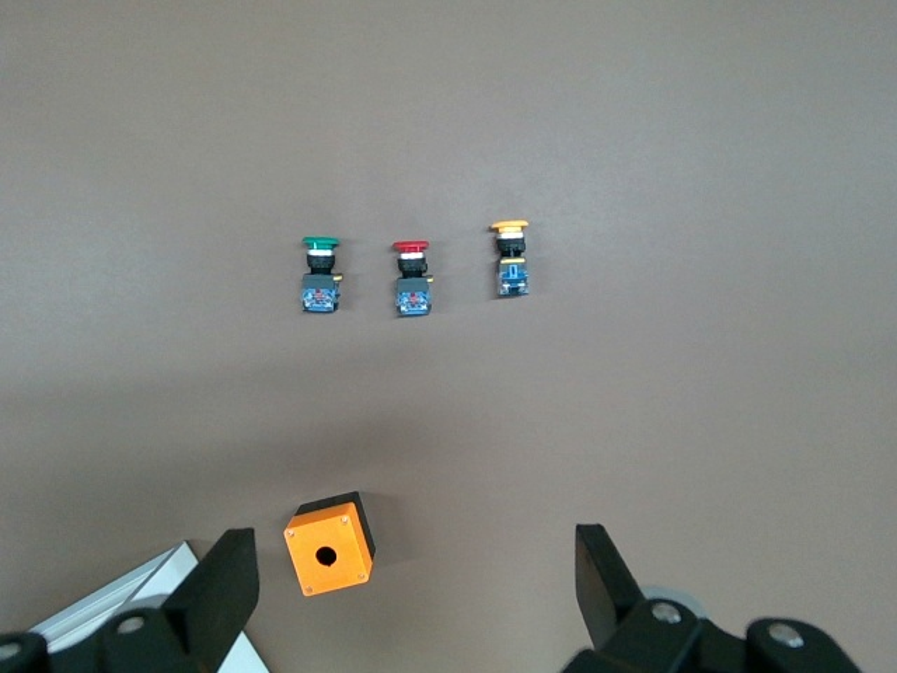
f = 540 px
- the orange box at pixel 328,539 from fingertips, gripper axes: 11.3 cm left; 19.3 cm down; 37.8 cm forward
